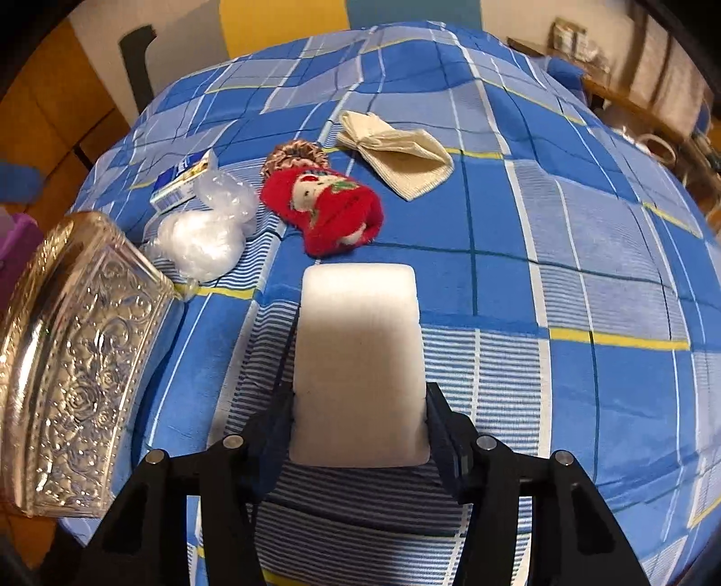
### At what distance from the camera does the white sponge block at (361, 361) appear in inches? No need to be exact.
Roughly 5 inches.

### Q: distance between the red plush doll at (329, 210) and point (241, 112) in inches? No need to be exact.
They're about 17 inches apart.

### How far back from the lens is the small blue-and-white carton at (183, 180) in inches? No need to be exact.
I'd say 8 inches.

